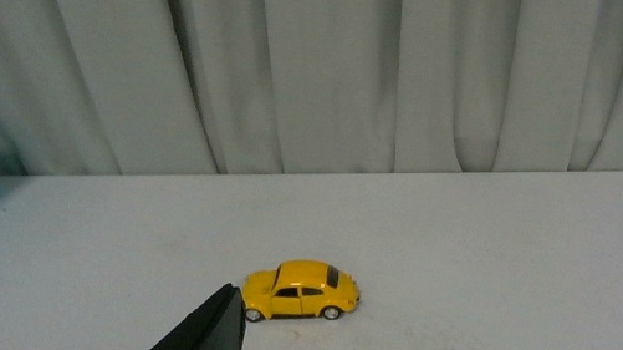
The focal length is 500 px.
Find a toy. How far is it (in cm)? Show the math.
Position in the image: (305, 288)
Opposite edges: (300, 260), (302, 315)
Size in the image = √((302 - 300)² + (315 - 260)²) = 55 px
True size ≈ 4.6 cm
Depth = focal length · true size / size in the image = 500 · 4.6 / 55 = 41.8 cm
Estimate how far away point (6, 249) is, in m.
0.531
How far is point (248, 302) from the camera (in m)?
0.418
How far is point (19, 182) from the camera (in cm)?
63.1
